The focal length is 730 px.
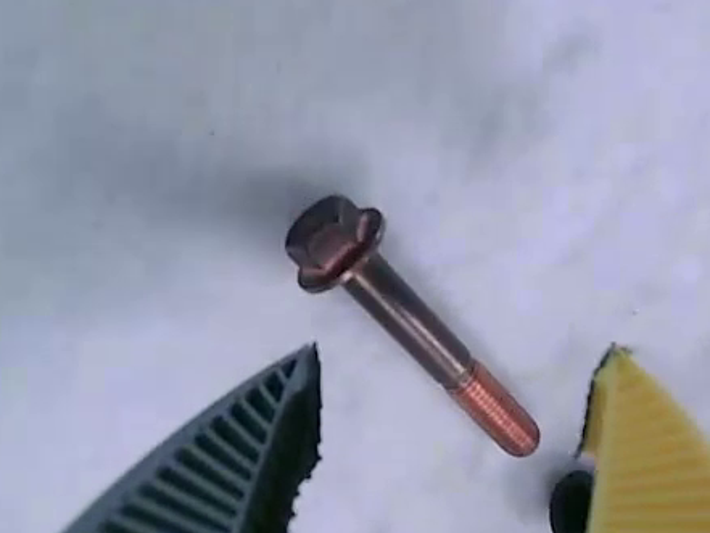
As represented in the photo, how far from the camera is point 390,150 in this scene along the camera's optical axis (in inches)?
6.21

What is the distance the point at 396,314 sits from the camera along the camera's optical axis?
15.3 centimetres

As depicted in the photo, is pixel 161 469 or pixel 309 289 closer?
pixel 161 469

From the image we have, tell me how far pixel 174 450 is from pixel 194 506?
10 mm

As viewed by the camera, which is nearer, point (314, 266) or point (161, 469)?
point (161, 469)

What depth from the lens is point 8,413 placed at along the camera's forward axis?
14.9 cm

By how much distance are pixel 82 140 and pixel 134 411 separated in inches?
2.24

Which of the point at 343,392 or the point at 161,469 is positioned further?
the point at 343,392

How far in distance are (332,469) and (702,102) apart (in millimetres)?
126

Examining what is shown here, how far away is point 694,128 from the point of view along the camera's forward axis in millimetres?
177

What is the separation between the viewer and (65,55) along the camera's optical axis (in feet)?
0.454

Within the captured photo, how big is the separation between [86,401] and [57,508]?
2.4cm

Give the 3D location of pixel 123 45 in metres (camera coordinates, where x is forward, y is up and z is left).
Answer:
(0.141, 0.043, 0.045)

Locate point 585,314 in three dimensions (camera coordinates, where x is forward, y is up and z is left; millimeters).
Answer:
(179, -12, -57)

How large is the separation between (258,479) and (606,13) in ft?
0.425

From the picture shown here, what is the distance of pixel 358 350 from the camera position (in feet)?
0.544

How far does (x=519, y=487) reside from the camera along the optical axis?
0.605ft

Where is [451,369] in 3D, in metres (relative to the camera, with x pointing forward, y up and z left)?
(0.161, -0.023, -0.021)

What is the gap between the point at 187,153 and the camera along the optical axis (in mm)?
148

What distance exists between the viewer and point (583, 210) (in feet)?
0.569
